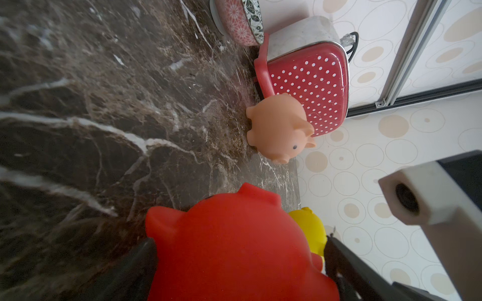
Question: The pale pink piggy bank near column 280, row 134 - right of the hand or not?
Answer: Yep

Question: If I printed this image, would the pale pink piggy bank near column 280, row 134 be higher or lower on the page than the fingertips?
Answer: Higher

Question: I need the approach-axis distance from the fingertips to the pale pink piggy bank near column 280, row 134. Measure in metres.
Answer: 0.195

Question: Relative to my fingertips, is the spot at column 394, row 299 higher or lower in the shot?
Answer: Lower

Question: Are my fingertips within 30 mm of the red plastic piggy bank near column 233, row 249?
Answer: Yep

